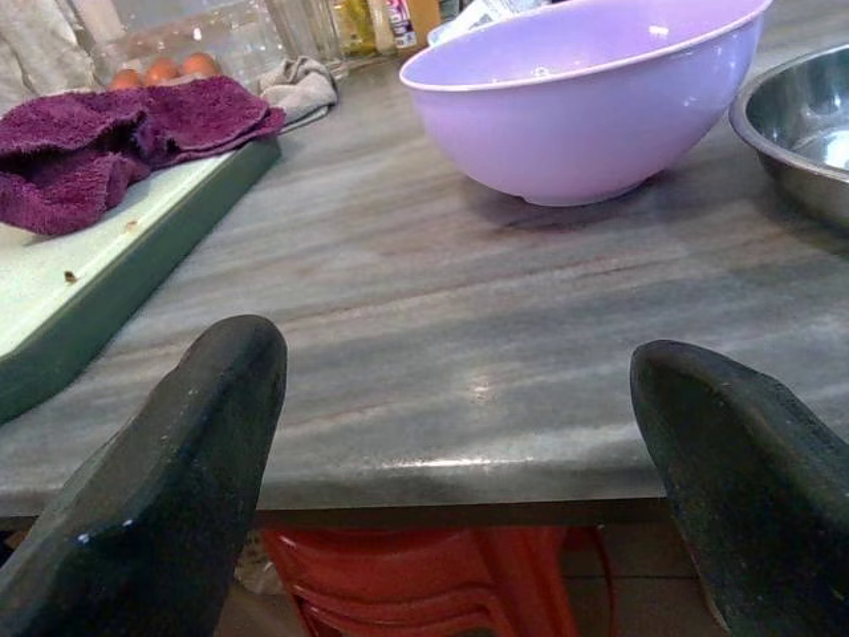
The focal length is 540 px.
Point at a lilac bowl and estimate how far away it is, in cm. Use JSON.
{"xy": [583, 101], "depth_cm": 17.2}
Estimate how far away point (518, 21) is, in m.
0.28
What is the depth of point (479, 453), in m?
0.15
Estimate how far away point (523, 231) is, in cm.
22.8
